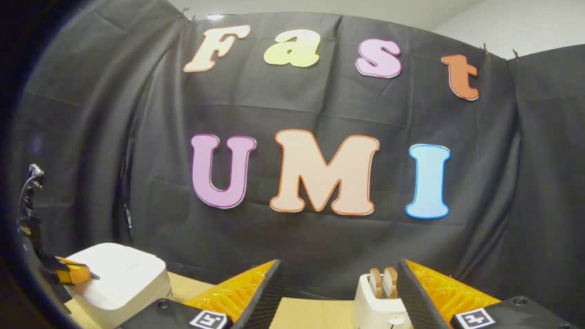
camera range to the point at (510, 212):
0.59 metres
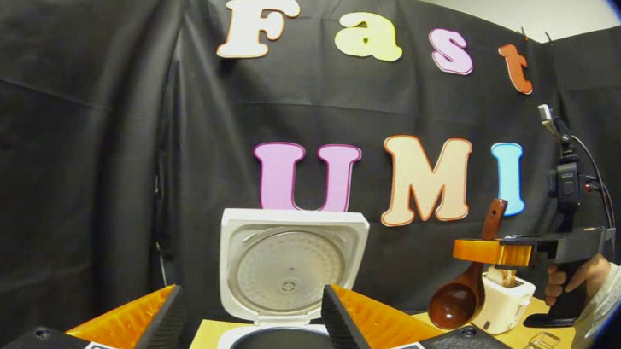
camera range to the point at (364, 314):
0.12 metres
